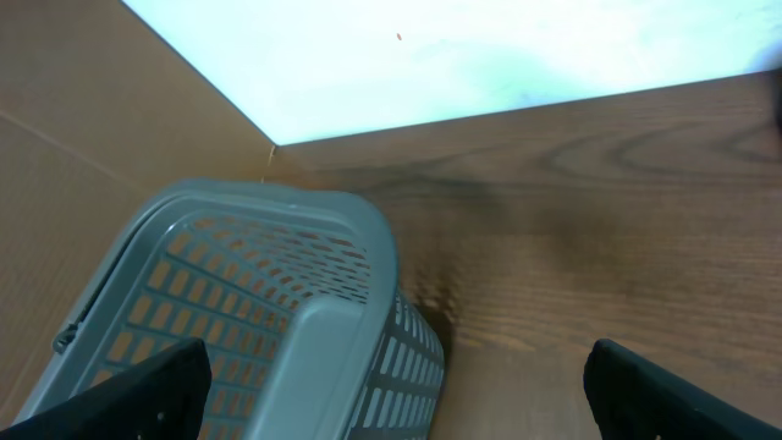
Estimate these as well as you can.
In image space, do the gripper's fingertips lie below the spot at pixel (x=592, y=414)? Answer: No.
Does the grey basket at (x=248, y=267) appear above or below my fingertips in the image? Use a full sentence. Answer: In the image, the grey basket at (x=248, y=267) is above the fingertips.
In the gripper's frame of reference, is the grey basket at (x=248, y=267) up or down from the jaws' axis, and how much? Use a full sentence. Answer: The up/down move of the end effector in its own frame that lines it up with the grey basket at (x=248, y=267) is 18.4 centimetres down.
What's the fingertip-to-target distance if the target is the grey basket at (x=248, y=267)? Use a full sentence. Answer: The gap from the gripper tips to the grey basket is around 41.2 centimetres.
